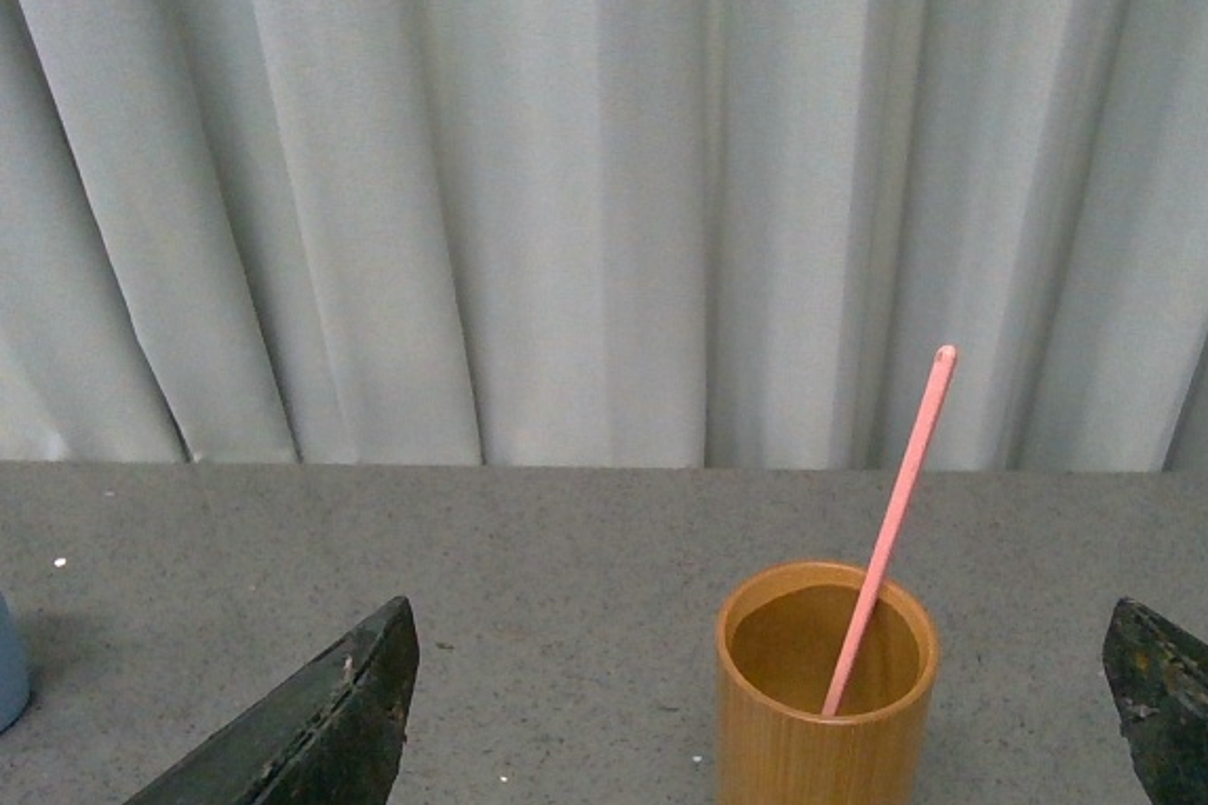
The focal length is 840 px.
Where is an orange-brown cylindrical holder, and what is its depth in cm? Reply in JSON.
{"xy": [812, 789], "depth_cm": 29.2}
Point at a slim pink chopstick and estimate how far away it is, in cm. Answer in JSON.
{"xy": [939, 380], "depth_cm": 27.6}
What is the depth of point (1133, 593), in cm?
51.5
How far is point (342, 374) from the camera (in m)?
0.599
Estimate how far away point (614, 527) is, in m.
0.572
